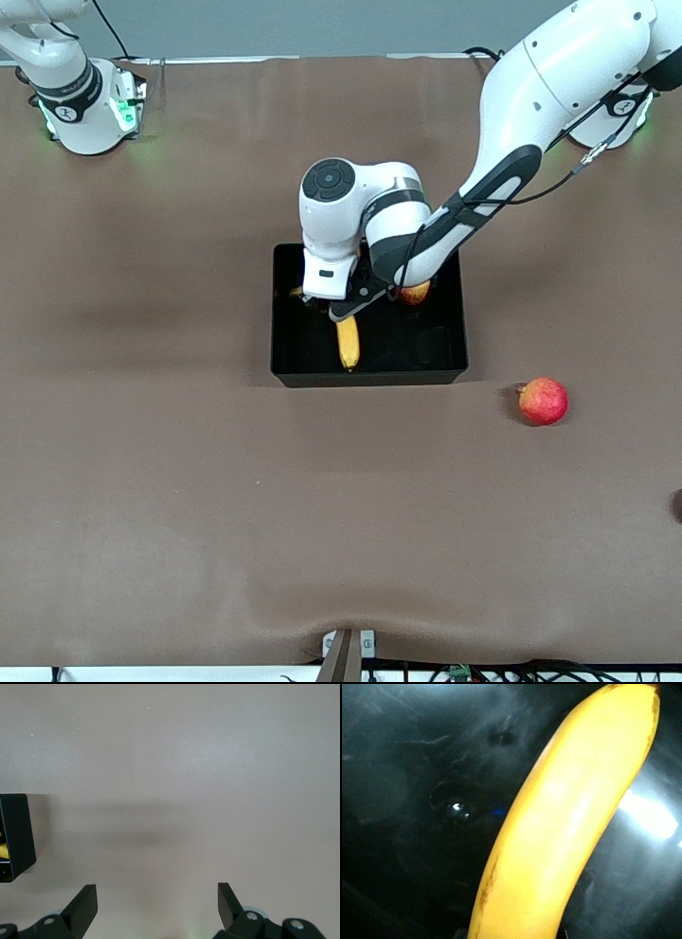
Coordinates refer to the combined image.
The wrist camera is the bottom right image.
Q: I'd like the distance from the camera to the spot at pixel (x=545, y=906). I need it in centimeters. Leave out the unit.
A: 11.5
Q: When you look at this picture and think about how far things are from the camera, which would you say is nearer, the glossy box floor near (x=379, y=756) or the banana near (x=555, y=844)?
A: banana
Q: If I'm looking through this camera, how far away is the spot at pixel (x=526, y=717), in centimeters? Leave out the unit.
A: 15.3
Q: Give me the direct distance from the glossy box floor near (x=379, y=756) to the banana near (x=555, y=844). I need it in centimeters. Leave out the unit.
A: 9.0
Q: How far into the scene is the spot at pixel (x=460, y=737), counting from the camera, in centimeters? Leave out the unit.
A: 15.4
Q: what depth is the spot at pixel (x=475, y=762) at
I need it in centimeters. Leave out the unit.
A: 15.4
